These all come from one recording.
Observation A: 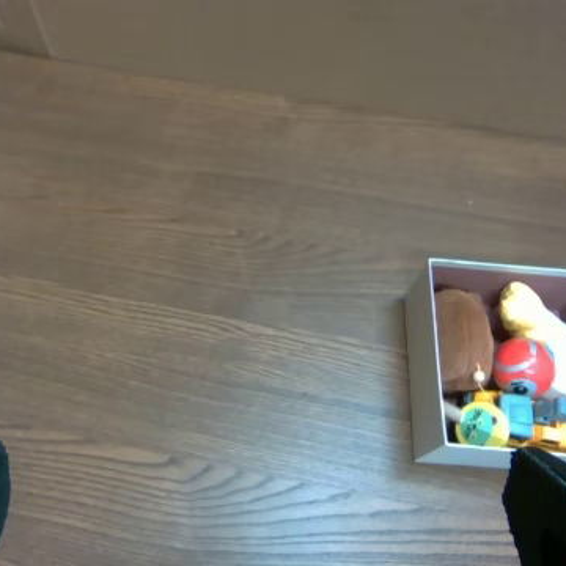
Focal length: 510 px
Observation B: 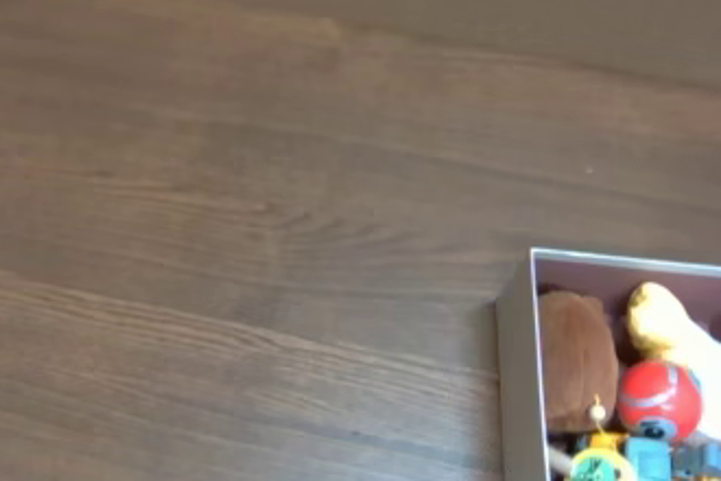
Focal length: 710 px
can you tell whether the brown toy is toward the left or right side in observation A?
right
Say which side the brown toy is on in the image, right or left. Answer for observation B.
right
